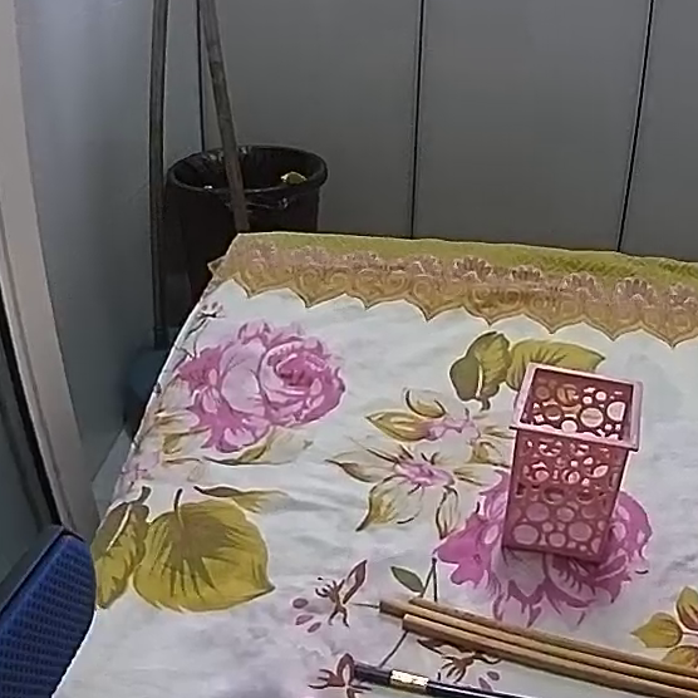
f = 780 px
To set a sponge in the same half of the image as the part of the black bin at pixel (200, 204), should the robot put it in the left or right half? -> left
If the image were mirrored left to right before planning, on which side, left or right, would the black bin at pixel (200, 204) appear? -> right
